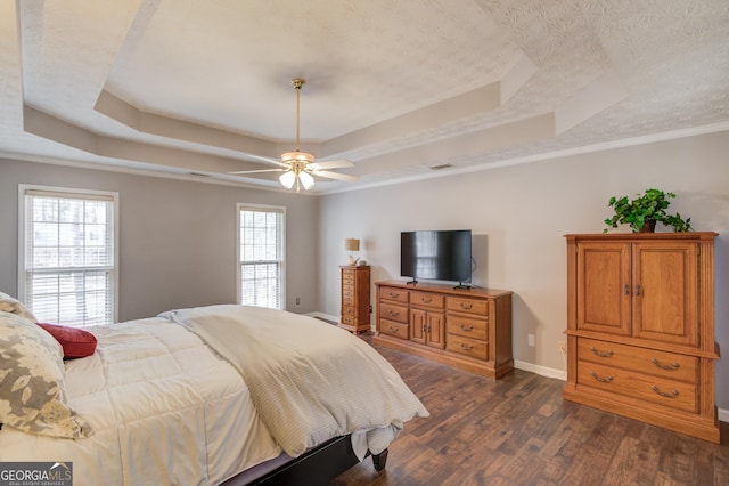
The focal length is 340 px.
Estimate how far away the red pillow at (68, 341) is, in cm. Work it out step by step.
Edge pixels: (39, 326), (93, 334)
Actual span ≈ 33.2 cm
Span in the image = √((93 − 39)² + (334 − 326)²) = 55 px
Depth = focal length × actual span ÷ span in the image = 340 × 33.2 ÷ 55 = 205.2 cm
